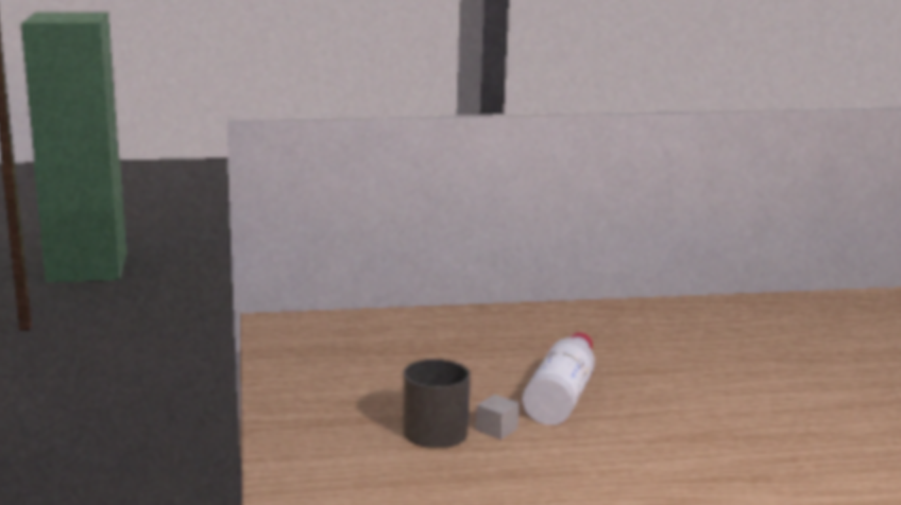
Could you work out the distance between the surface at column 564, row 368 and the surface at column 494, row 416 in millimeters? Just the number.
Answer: 106
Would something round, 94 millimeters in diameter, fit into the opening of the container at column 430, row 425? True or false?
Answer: false
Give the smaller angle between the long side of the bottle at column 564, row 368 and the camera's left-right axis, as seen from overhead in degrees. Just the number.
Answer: 72
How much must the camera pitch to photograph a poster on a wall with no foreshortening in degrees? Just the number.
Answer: 19
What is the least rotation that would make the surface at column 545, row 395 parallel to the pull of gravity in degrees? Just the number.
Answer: 0
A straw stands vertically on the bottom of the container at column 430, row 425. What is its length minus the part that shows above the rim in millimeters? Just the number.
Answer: 62
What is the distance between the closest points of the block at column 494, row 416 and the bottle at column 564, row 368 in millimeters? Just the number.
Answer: 22
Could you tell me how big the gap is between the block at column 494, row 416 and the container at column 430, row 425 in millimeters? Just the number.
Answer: 9
